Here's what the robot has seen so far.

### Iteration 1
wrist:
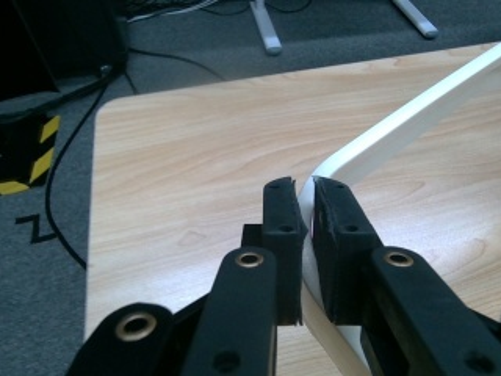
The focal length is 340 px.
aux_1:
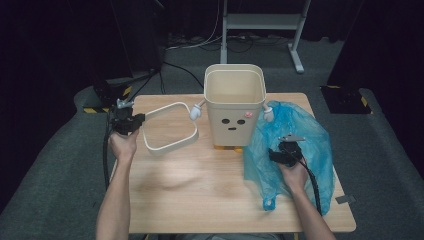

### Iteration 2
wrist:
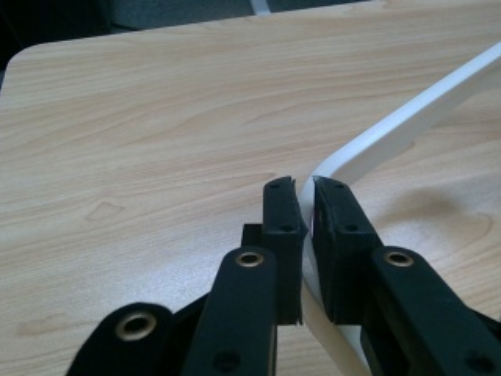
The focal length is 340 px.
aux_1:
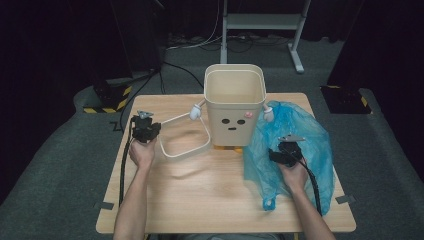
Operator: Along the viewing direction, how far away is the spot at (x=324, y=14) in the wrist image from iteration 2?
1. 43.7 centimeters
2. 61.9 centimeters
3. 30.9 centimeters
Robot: 3. 30.9 centimeters
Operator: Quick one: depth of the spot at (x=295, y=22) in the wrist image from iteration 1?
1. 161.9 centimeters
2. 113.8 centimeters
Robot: 1. 161.9 centimeters
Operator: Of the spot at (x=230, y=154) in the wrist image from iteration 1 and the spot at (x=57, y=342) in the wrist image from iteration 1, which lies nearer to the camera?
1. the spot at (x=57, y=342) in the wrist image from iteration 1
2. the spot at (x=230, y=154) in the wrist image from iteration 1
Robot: 2. the spot at (x=230, y=154) in the wrist image from iteration 1
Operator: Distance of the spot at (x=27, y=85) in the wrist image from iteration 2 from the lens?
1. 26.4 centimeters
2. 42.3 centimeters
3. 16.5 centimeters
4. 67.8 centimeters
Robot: 1. 26.4 centimeters
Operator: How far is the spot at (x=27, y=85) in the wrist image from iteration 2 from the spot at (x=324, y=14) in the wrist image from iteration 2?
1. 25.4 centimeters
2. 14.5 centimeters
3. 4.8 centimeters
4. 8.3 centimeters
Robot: 1. 25.4 centimeters
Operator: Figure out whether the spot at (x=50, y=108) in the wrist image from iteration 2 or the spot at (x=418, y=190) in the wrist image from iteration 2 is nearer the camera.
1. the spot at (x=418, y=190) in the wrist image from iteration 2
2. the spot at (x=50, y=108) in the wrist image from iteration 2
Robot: 1. the spot at (x=418, y=190) in the wrist image from iteration 2
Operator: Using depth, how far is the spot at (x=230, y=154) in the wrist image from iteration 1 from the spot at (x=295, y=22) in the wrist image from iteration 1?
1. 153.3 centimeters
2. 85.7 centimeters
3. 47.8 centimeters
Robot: 1. 153.3 centimeters
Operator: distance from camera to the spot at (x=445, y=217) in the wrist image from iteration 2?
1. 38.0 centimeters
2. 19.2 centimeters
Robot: 2. 19.2 centimeters
